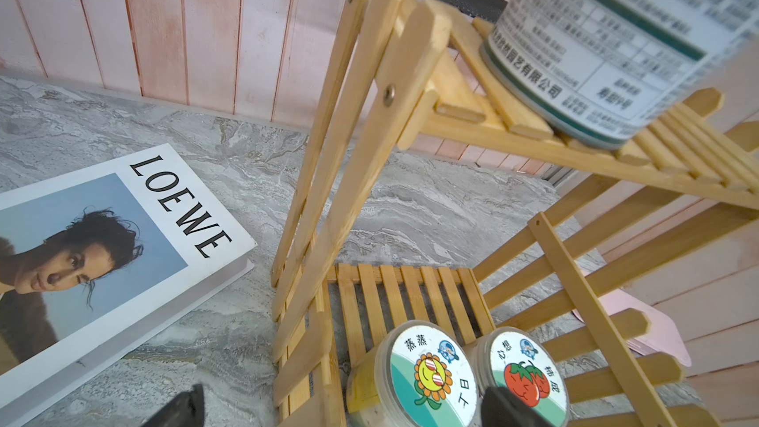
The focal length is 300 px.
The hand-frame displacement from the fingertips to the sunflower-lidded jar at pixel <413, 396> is 5.0 centimeters to the right, 10.5 centimeters down and 7.6 centimeters forward.
